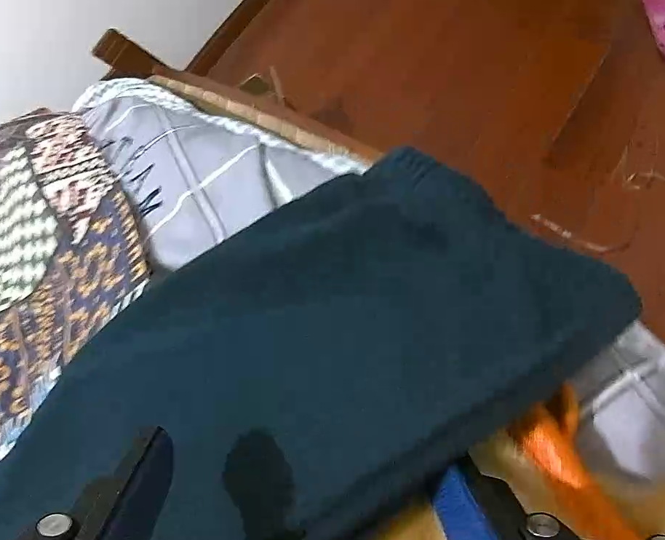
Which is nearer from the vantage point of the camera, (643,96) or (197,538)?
(197,538)

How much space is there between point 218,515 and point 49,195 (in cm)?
39.6

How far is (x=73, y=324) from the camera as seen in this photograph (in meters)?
0.309

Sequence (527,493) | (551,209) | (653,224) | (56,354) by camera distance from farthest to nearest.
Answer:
(551,209), (653,224), (56,354), (527,493)

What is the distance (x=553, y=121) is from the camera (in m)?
0.694

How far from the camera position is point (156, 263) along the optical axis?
0.278 meters

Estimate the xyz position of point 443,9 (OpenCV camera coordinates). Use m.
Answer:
(0.280, -0.644, 0.950)

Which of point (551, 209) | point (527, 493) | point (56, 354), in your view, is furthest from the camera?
point (551, 209)

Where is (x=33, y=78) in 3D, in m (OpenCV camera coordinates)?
(-0.939, -0.660, 1.129)

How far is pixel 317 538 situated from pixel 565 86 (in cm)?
84.6

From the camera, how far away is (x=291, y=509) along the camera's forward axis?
0.118 metres

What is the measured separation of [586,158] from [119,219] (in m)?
0.676

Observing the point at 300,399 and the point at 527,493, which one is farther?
the point at 300,399

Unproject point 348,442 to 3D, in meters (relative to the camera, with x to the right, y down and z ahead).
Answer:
(0.005, 0.050, 0.124)

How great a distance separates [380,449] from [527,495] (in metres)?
0.045

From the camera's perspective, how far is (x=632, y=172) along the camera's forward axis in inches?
23.05

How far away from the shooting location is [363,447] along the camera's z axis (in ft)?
0.396

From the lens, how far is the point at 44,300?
365 millimetres

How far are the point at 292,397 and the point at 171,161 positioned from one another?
0.258 metres

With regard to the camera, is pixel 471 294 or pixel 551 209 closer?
pixel 471 294

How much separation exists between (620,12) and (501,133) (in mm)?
431

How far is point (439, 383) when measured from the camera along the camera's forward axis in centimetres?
12.5

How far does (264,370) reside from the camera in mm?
156
